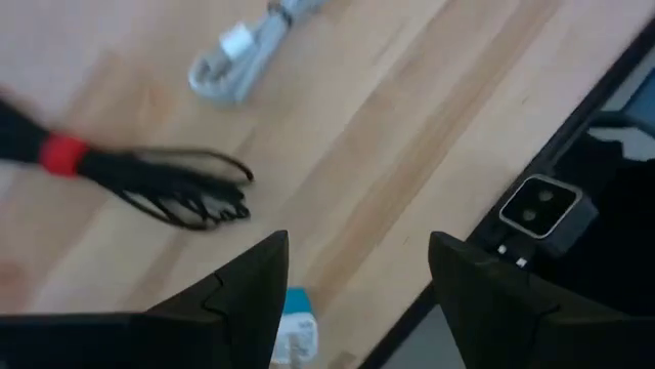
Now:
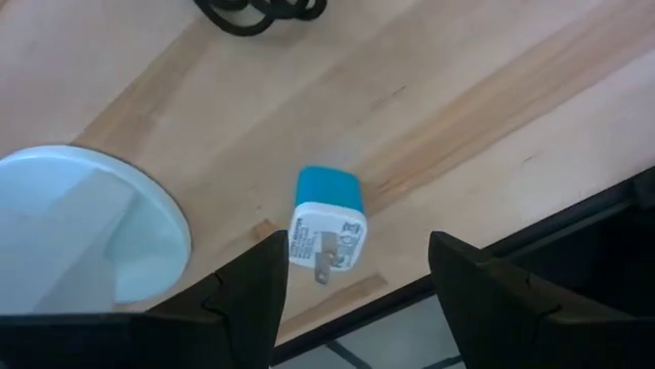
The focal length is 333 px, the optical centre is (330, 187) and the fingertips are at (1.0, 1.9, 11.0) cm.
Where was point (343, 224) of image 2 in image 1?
[298, 324]
